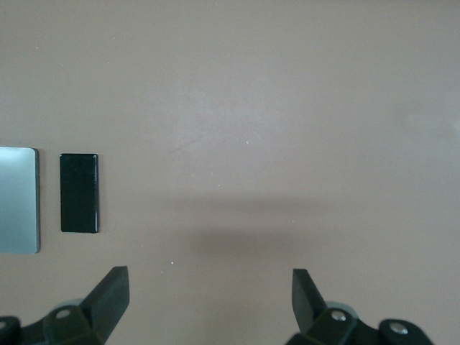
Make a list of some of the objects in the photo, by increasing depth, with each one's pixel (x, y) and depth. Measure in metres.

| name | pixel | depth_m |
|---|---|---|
| black smartphone | [79, 182] | 0.539 |
| silver tablet | [19, 204] | 0.542 |

